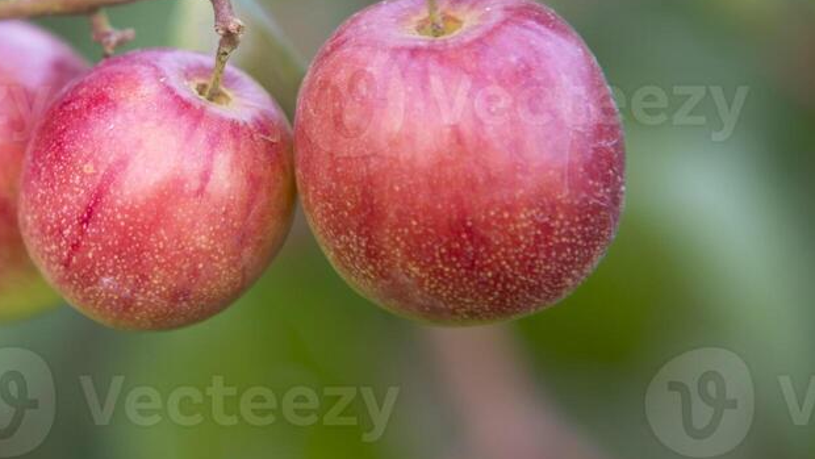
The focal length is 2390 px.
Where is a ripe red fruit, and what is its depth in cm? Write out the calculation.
Position in the image: (462, 157)
Opposite edges: (384, 1), (535, 311)
Size in pixels = sqrt((535 - 384)^2 + (311 - 1)^2) = 345 px
Physical size: about 2.5 cm
Depth = focal length * physical size / size in pixels = 2390 * 2.5 / 345 = 17.3 cm
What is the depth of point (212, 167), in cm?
17.7
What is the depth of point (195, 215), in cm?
17.7
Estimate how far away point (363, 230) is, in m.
0.174
